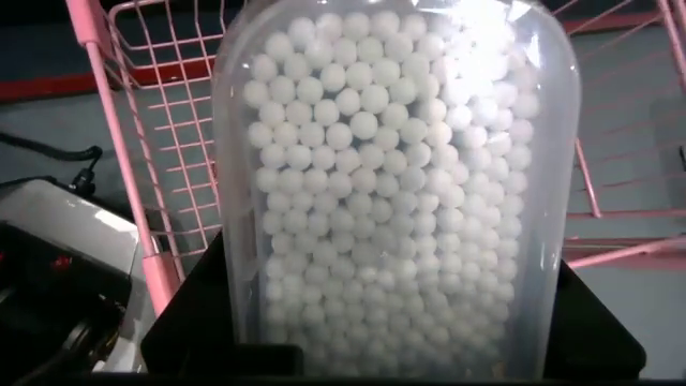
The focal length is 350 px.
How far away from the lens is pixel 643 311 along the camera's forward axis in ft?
3.926

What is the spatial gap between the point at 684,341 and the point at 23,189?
6.476 feet

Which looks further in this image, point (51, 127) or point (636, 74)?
point (636, 74)

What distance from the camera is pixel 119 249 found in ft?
2.274

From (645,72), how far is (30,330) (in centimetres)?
192.6

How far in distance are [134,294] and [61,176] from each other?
0.414 metres

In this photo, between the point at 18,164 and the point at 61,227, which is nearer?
the point at 61,227

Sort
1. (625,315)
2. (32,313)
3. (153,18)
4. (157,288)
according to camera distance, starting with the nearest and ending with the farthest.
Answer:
(157,288)
(32,313)
(153,18)
(625,315)

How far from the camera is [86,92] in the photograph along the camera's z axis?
86.0 cm

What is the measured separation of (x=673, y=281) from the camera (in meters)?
1.226

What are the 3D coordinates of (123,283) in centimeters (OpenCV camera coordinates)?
(-41.7, 17.6, 68.0)

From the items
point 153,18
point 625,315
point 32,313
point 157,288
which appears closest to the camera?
point 157,288

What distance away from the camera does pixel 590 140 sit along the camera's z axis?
1.213 m

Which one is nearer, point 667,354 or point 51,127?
point 51,127

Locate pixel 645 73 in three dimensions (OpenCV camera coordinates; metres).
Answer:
(1.115, -0.434, 1.268)

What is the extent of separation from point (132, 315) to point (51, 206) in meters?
0.261

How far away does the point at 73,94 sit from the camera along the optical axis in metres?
0.854

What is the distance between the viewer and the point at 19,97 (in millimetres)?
815

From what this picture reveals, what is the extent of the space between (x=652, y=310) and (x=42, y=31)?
6.415 ft

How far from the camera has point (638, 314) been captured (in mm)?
1191

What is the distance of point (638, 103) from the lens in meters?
1.264

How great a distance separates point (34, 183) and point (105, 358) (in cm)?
36.6

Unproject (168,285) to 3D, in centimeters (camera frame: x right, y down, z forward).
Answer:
(-11.7, 6.4, 24.0)
